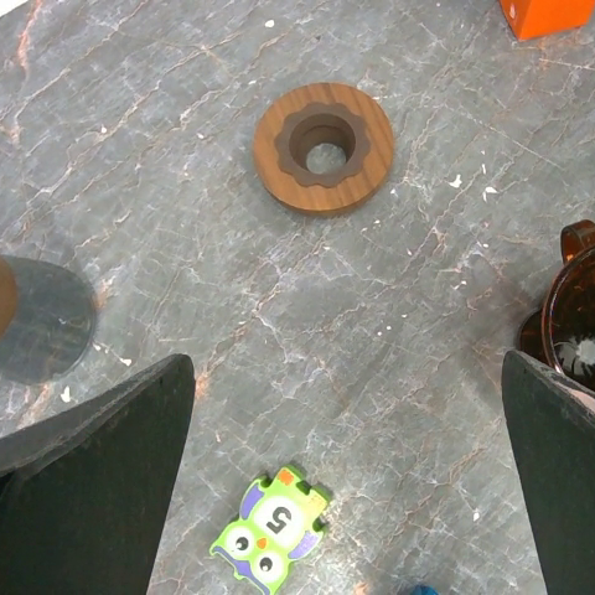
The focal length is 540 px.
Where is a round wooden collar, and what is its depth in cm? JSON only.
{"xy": [322, 112], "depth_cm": 38.0}
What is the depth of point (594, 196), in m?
0.381
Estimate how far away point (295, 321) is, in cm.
37.4
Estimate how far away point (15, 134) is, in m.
0.424
